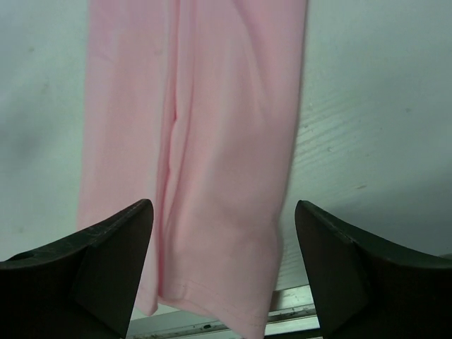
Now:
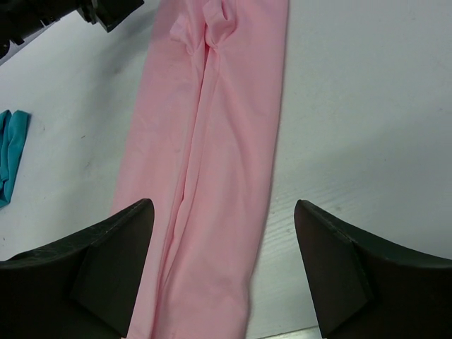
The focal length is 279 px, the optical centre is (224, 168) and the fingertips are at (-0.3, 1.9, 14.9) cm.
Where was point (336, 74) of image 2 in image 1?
out of view
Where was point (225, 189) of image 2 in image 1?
[233, 100]
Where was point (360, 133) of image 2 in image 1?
out of view
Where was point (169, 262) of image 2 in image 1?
[168, 202]
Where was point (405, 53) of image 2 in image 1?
out of view
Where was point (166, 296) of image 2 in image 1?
[170, 243]
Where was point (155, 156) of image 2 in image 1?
[129, 62]
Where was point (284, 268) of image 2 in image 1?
[324, 201]
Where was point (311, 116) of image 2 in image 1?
out of view
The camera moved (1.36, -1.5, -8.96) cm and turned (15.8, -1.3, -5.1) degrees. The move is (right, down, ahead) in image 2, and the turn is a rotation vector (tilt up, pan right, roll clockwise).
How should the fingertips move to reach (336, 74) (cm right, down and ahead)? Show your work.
Match in image 1: out of view, so can't triangulate
Depth by eye ≈ 30.1 cm
Right of the camera = (x - centre x) · depth / focal length = (336 - 224) · 30.1 / 279 = 12.1 cm
Down from the camera = (y - centre y) · depth / focal length = (74 - 168) · 30.1 / 279 = -10.1 cm
From the fingertips = (right, down, depth) - fingertips = (12.1, -10.1, 30.1) - (-0.3, 1.9, 14.9) = (12.4, -12.0, 15.2) cm
Between the fingers? no
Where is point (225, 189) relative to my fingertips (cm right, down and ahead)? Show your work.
Match in image 1: (233, 100)
Lens distortion: small
Corrected for the turn = (233, 100) rotated by (-15.8, 1.3, 5.1) degrees = (242, 179)
Parallax in x = 242 - 225 = 17 px
Pixels from centre = 242 - 224 = 18 px
Depth = (focal length · move right - pixels from centre · move ahead) / parallax = (279 · 1.36 - 18 · (-8.96)) / 17 = (379.44 - (-161.28)) / 17 = 540.72 / 17 = 31.8 cm
Right of the camera = (x - centre x) · depth / focal length = (225 - 224) · 31.8 / 279 = 0.1 cm
Down from the camera = (y - centre y) · depth / focal length = (189 - 168) · 31.8 / 279 = 2.4 cm
From the fingertips = (right, down, depth) - fingertips = (0.1, 2.4, 31.8) - (-0.3, 1.9, 14.9) = (0.4, 0.5, 16.9) cm
Between the fingers? no
